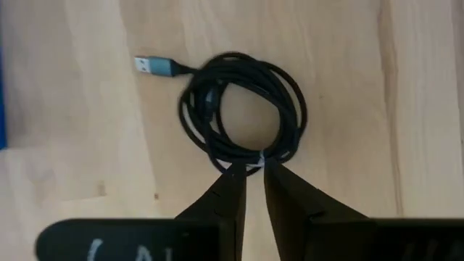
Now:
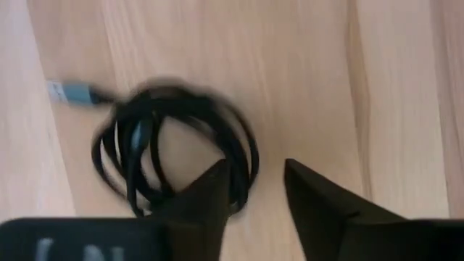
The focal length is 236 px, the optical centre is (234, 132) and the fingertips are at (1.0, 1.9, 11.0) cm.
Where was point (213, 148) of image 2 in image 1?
[268, 106]
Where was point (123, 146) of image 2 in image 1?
[199, 108]
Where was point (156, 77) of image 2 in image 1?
[222, 53]
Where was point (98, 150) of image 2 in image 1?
[181, 111]
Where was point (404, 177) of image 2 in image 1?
[425, 137]
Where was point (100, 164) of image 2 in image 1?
[183, 121]
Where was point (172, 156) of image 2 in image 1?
[233, 114]
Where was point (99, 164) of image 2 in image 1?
[182, 121]
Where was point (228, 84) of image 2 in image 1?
[280, 57]
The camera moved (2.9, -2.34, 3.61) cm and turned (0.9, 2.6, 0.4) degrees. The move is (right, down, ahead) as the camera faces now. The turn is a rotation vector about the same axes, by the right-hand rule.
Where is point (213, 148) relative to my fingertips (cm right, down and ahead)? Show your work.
Match in image 1: (268, 106)
Lens distortion: small
Without the rotation = (268, 106) rotated by (-0.9, -2.6, -0.4) degrees = (257, 110)
Disparity in x = 257 - 213 = 44 px
Pixels from centre = 257 - 234 = 23 px
Depth = (focal length * move right - pixels from centre * move ahead) / disparity = (236 * 2.9 - 23 * 3.61) / 44 = (684.4 - 83.03) / 44 = 601.37 / 44 = 13.7 cm
Right of the camera = (x - centre x) * depth / focal length = (213 - 234) * 13.7 / 236 = -1.2 cm
Down from the camera = (y - centre y) * depth / focal length = (148 - 132) * 13.7 / 236 = 0.9 cm
From the fingertips = (right, down, depth) - fingertips = (-1.2, 0.9, 13.7) - (1.0, 1.9, 11.0) = (-2.2, -1.0, 2.7) cm
Between the fingers? no
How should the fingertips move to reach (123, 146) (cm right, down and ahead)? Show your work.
Match in image 1: (199, 108)
Lens distortion: small
Without the rotation = (199, 108) rotated by (-0.9, -2.6, -0.4) degrees = (188, 112)
Disparity in x = 188 - 123 = 65 px
Pixels from centre = 188 - 234 = -46 px
Depth = (focal length * move right - pixels from centre * move ahead) / disparity = (236 * 2.9 - (-46) * 3.61) / 65 = (684.4 - (-166.06)) / 65 = 850.46 / 65 = 13.1 cm
Right of the camera = (x - centre x) * depth / focal length = (123 - 234) * 13.1 / 236 = -6.2 cm
Down from the camera = (y - centre y) * depth / focal length = (146 - 132) * 13.1 / 236 = 0.8 cm
From the fingertips = (right, down, depth) - fingertips = (-6.2, 0.8, 13.1) - (1.0, 1.9, 11.0) = (-7.2, -1.1, 2.1) cm
Between the fingers? no
